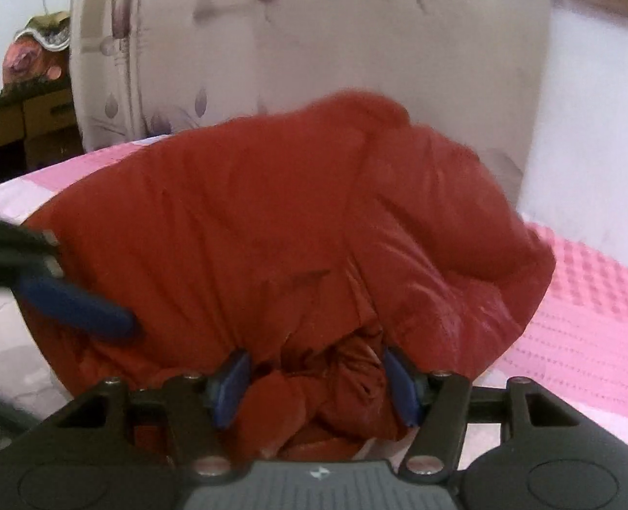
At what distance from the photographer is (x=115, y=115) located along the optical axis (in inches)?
41.76

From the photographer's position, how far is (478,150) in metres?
0.465

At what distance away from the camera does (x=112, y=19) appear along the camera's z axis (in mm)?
750

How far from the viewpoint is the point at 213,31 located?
2.208ft

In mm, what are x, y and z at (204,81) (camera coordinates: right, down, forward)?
(-255, -409, 754)

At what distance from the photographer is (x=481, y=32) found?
372 mm

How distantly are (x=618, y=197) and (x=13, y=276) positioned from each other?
0.603 meters

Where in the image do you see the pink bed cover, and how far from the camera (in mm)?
(614, 319), 278 mm

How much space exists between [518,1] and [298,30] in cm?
35.3

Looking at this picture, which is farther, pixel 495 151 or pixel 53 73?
pixel 53 73

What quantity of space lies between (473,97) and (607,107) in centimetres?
19.2

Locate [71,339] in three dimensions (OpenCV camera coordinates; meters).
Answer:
(-0.117, 0.039, 0.142)

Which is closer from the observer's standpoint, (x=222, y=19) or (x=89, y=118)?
(x=222, y=19)

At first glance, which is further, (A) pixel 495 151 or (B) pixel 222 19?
(B) pixel 222 19

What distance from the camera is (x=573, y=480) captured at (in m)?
0.041

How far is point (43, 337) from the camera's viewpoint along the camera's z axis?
0.138 meters

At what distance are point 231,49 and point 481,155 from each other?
0.547m

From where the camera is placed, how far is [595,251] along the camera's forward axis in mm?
389

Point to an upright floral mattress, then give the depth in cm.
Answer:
(323, 57), 53.7 cm
